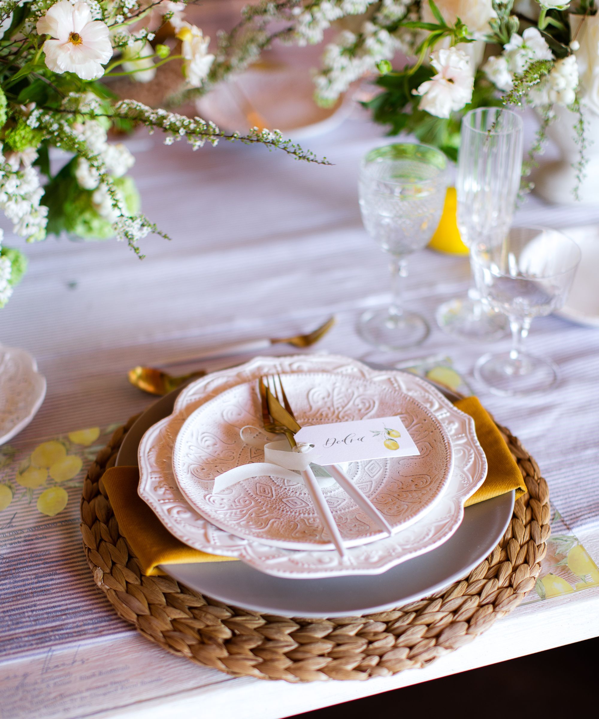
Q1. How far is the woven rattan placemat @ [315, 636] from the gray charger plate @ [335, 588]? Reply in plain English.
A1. My estimate is 1.5 in.

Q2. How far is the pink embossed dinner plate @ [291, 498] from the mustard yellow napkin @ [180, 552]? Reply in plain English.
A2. My estimate is 4.0 in.

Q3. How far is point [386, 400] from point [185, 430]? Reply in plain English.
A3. My estimate is 7.2 in.

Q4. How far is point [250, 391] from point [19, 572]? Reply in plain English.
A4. My estimate is 9.9 in.

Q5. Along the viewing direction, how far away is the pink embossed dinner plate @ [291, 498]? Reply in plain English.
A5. Depth: 30.1 in.

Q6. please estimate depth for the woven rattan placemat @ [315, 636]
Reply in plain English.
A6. Looks like 27.7 in.

